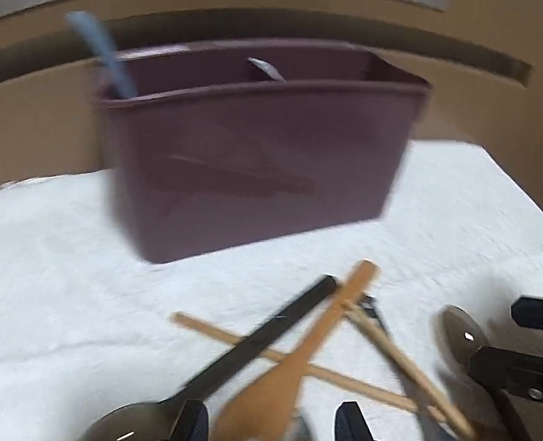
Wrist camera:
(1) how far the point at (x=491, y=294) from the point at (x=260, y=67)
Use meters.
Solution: 0.209m
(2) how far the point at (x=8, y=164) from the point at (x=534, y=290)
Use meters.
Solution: 0.423m
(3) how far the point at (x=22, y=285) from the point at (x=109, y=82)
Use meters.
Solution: 0.128m
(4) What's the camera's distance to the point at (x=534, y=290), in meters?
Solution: 0.231m
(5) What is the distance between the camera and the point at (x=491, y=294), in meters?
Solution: 0.223m
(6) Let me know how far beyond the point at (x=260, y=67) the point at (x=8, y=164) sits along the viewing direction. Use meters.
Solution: 0.035m
